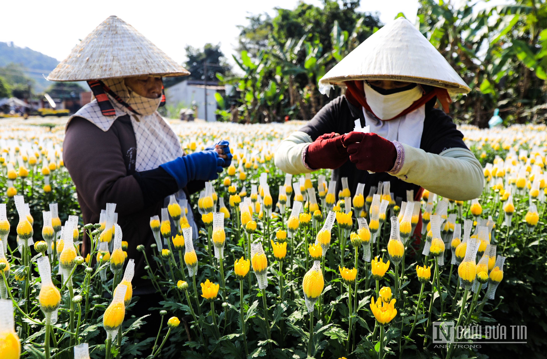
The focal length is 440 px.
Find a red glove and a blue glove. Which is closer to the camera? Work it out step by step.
Red glove: at (370, 151), depth ≈ 104.2 cm
Blue glove: at (194, 167), depth ≈ 142.2 cm
Compare the depths: 104.2 < 142.2
Closer to the camera: red glove
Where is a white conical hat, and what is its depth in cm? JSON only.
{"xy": [396, 61], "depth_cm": 120.5}
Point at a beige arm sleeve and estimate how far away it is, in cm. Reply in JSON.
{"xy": [443, 172], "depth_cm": 112.8}
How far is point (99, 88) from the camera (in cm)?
140.9
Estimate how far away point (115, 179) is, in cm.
128.2
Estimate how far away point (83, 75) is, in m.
1.326
